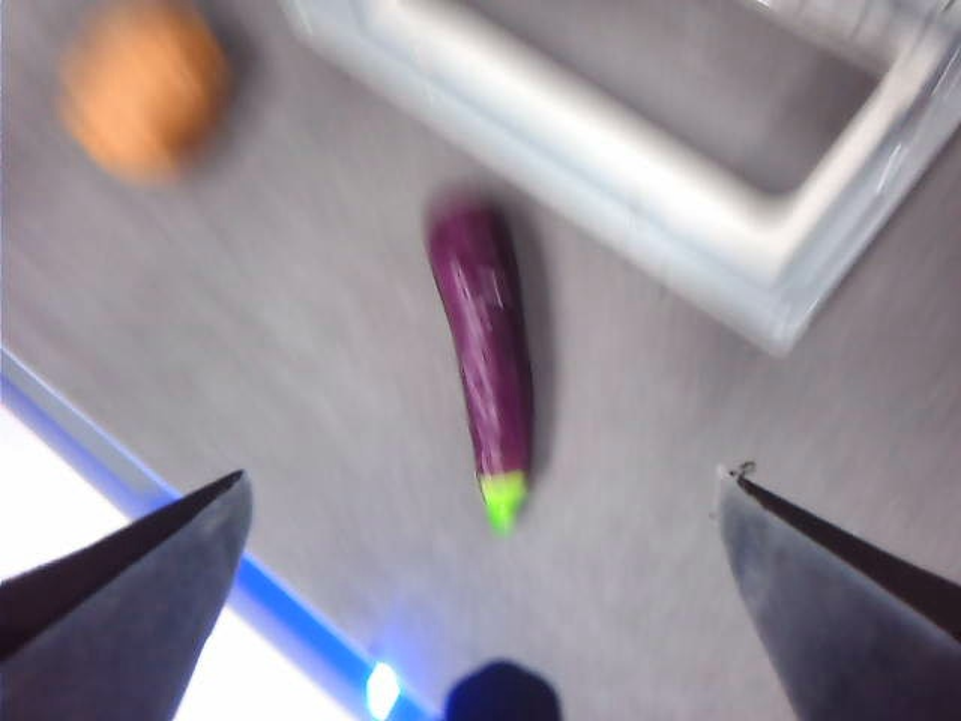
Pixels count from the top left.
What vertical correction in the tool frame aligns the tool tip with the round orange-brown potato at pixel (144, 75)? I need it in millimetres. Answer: up 81
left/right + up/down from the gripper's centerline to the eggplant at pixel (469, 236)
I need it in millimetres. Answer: left 11, up 7
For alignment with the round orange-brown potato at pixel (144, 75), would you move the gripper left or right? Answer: left
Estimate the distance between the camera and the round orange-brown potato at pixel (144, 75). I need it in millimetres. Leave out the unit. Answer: 336
